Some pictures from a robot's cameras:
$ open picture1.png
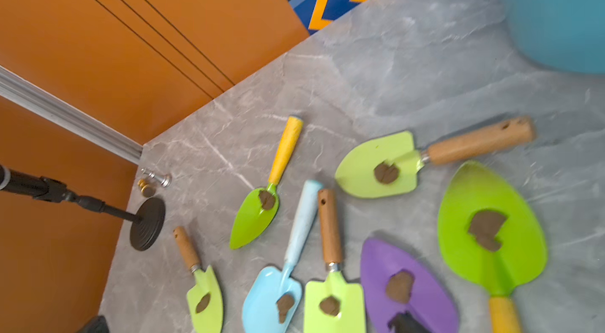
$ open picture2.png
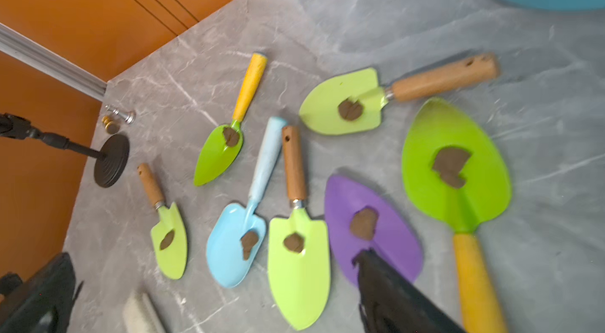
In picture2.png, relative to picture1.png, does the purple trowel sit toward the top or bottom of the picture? top
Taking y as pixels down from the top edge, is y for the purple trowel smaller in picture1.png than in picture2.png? no
